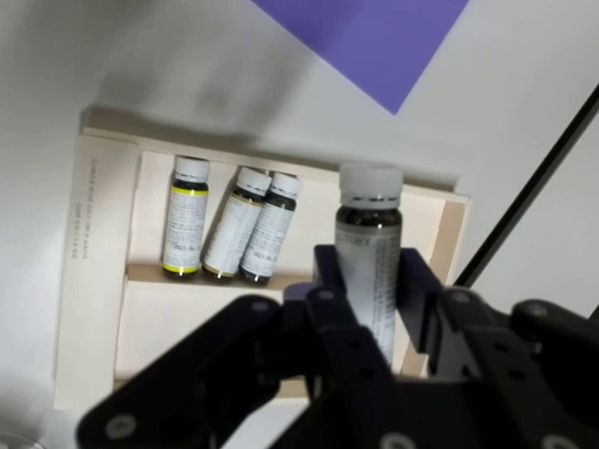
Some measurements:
Prompt: Where along the depth axis is the small bottle located at x=370, y=234, counting from the camera?
Response: 0.153 m

Prompt: Distance of the wooden tray located at x=93, y=274 from the lens?
Response: 0.278 m

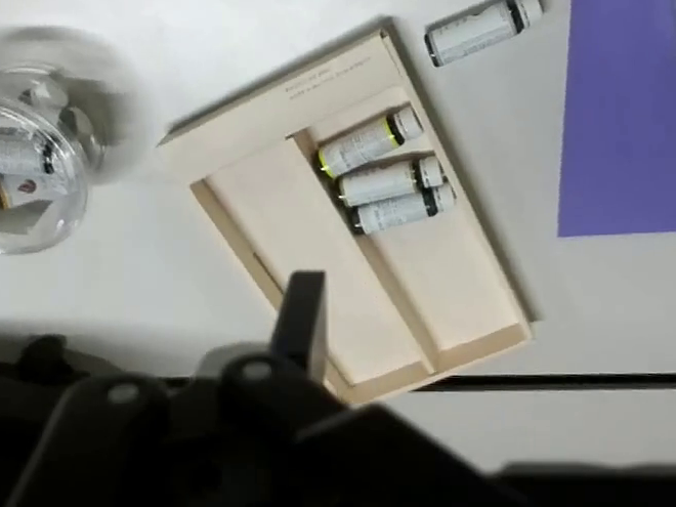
Prompt: Where along the depth axis is the surface at x=625, y=11, counting from the camera?
Response: 0.488 m

Prompt: Distance of the surface at x=53, y=116 from the lens?
Response: 0.512 m

